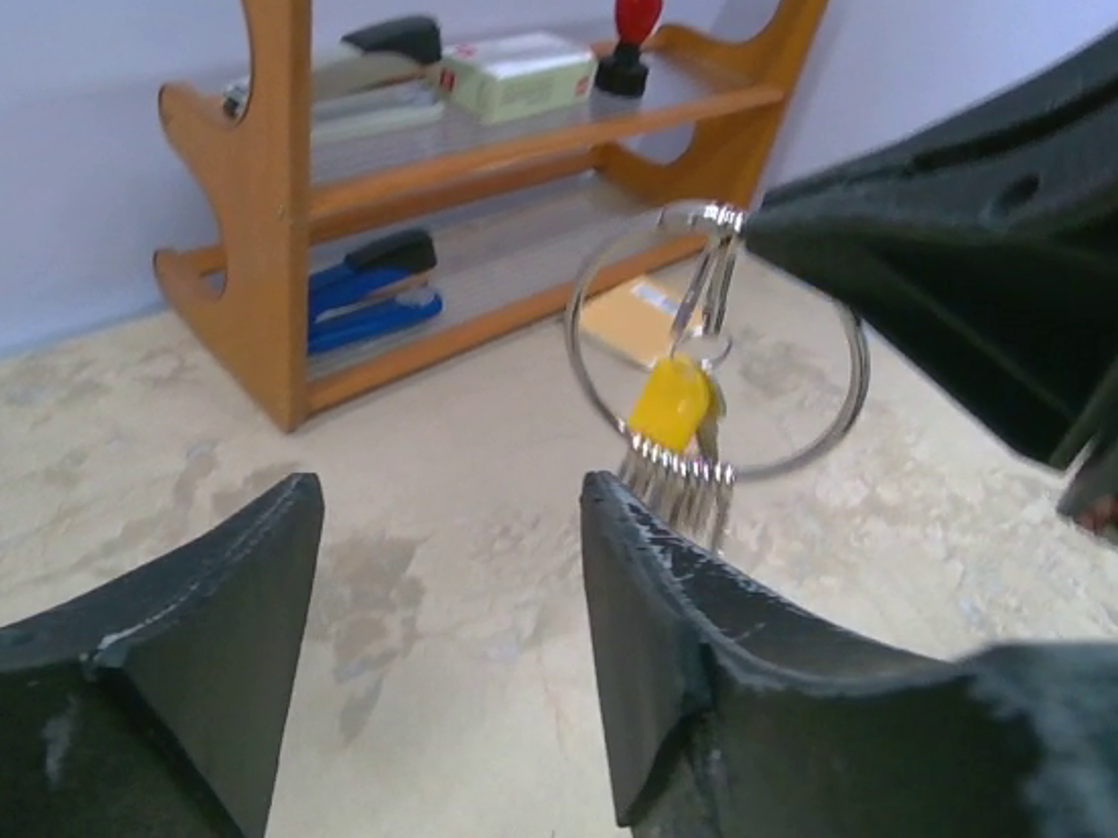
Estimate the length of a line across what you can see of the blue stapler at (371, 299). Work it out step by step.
True span ~ 6.4 cm
Opposite edges: (355, 251), (383, 335)
Span in the image = sqrt((383 - 355)**2 + (335 - 251)**2) = 89 px
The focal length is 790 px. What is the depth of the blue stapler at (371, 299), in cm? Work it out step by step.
Depth = focal length * true span / span in the image = 790 * 6.4 / 89 = 56.8 cm
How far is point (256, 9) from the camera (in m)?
0.35
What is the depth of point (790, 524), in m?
0.49
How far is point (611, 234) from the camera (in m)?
0.75
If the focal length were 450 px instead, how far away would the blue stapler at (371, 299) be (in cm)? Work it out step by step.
Depth = focal length * true span / span in the image = 450 * 6.4 / 89 = 32.4 cm
